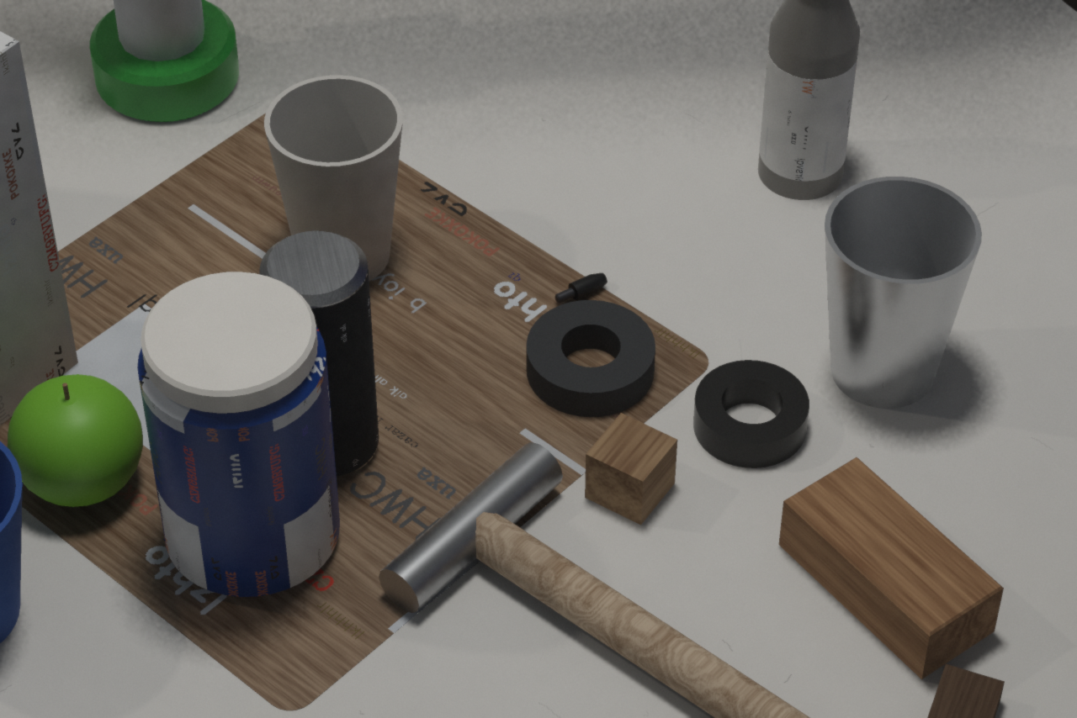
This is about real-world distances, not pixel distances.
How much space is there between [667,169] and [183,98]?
289 mm

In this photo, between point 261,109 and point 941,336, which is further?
point 261,109

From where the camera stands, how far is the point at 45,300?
1341mm

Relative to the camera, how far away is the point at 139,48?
4.954 feet

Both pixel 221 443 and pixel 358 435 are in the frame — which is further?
pixel 358 435

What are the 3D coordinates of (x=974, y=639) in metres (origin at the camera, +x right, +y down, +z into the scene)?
(0.213, 0.137, 1.256)

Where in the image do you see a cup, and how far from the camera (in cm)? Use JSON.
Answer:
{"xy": [338, 135], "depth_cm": 142.5}

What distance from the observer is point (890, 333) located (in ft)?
4.329

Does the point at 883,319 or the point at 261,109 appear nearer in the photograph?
the point at 883,319

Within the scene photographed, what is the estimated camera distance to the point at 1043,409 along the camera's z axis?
137.1 centimetres

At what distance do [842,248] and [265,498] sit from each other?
0.341 m

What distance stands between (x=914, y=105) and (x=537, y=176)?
0.235 meters

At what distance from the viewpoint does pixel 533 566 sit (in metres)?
1.264

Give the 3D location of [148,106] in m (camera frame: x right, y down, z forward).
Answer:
(-0.230, -0.149, 1.516)

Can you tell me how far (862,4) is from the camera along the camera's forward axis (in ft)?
5.277

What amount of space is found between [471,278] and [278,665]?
28.4 cm

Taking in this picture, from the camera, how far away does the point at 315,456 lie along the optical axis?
4.036 ft

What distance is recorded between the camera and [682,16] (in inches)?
62.99
